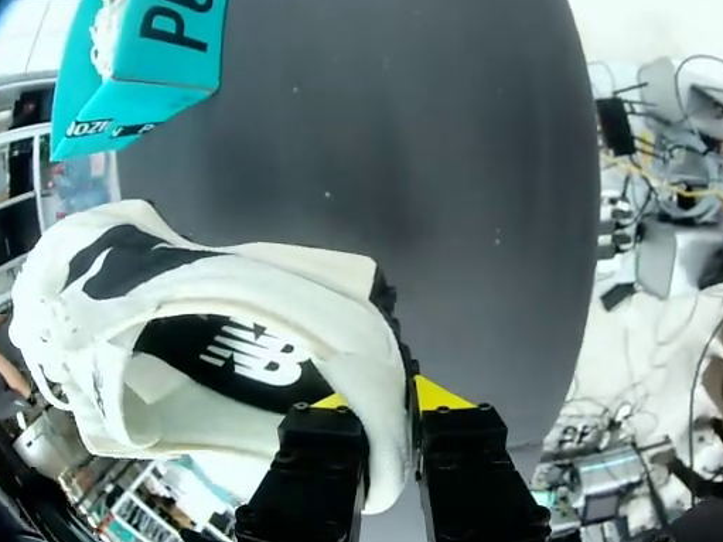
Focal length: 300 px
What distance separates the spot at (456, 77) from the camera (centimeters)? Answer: 21.9 cm
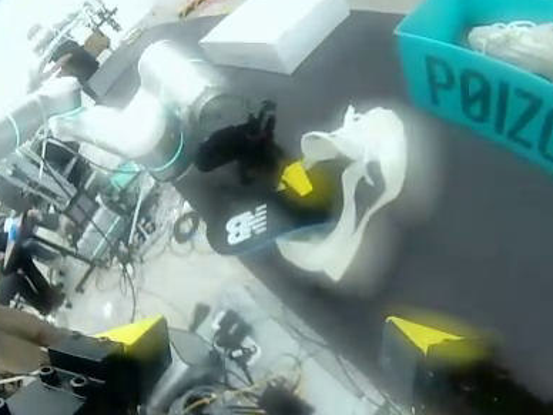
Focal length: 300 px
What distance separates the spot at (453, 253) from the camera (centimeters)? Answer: 35.0 cm
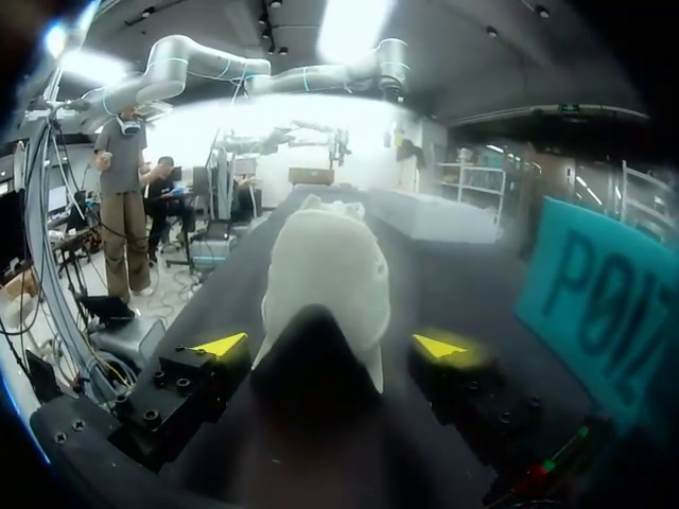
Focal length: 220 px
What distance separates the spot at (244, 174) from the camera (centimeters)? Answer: 420.0 cm
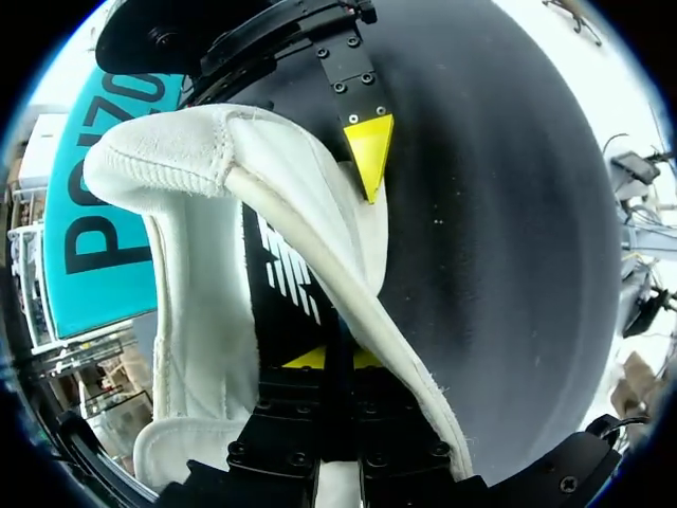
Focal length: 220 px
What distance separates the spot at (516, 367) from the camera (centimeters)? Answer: 9.7 cm
